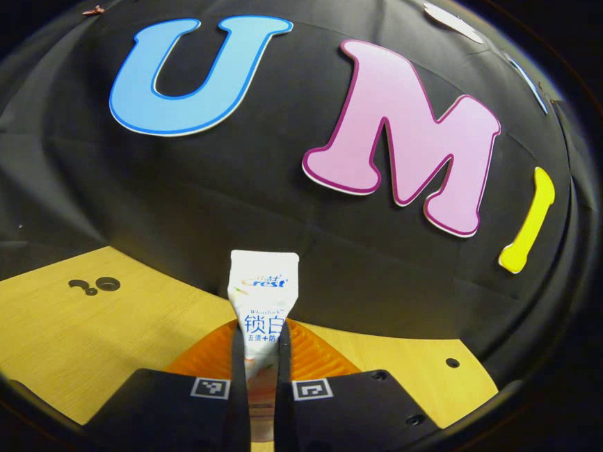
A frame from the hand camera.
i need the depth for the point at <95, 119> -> Somewhere near 26.4 cm.
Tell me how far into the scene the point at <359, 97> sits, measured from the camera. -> Looks like 26.7 cm.
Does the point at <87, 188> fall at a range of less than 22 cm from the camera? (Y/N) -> N
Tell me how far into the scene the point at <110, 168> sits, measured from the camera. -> 31.1 cm from the camera.
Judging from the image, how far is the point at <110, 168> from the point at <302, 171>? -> I get 38.5 cm.
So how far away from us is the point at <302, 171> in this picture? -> That's 31.0 cm.
